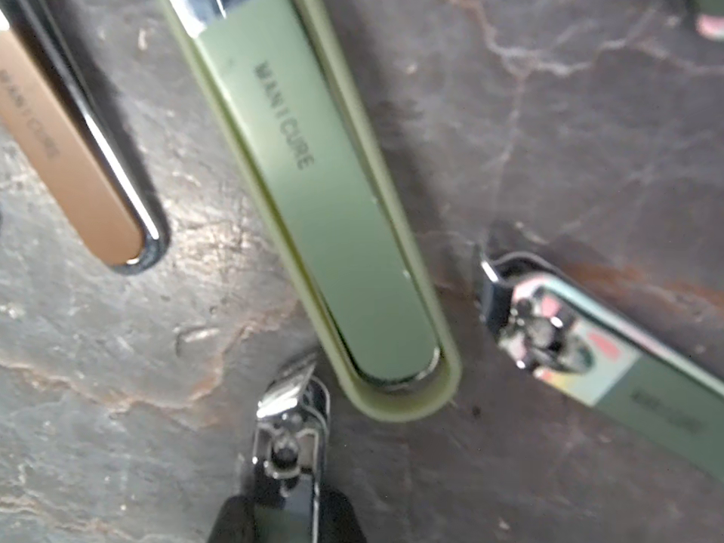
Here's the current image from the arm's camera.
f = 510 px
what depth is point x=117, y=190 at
around 7.4 cm
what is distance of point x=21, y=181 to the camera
around 7.9 cm
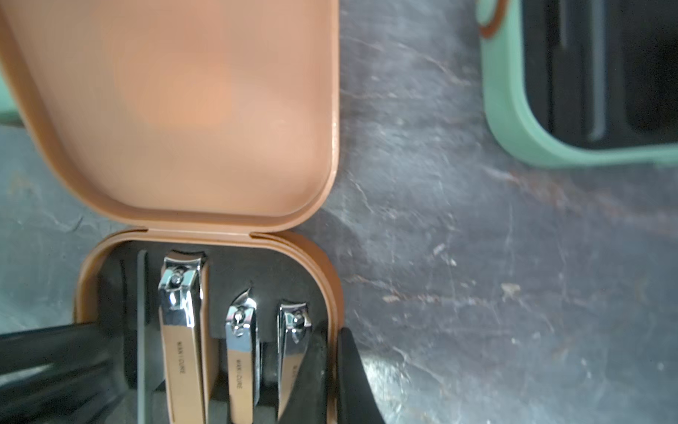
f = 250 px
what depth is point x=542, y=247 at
around 10.4 cm
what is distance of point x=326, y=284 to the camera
around 9.4 cm
